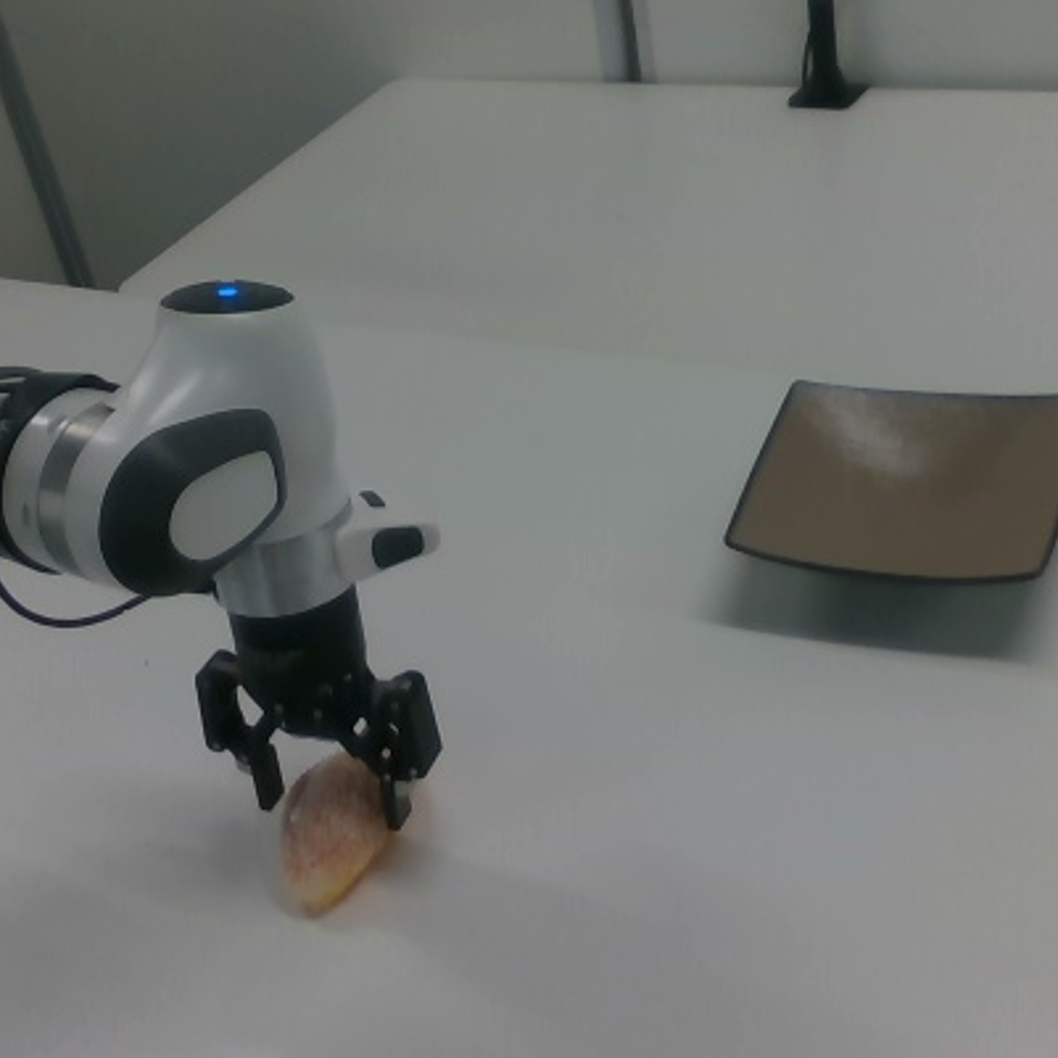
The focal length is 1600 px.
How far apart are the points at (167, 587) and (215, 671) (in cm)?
18.9
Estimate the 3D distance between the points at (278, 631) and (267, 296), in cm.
19.2
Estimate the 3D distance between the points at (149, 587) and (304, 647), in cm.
13.5
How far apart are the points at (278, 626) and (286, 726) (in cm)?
9.6
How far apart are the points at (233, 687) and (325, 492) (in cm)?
16.9
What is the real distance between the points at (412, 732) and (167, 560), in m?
0.216
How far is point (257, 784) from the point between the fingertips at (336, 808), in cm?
5.1
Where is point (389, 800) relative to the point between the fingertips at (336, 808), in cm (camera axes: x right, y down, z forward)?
3.5, -1.3, -3.6
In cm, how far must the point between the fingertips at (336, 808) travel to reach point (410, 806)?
5.7
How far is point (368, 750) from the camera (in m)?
0.934
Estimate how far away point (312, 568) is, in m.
0.871
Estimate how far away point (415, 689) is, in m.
0.927
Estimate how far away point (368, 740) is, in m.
0.939
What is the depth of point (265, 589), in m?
0.868
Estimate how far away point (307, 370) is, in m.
0.840
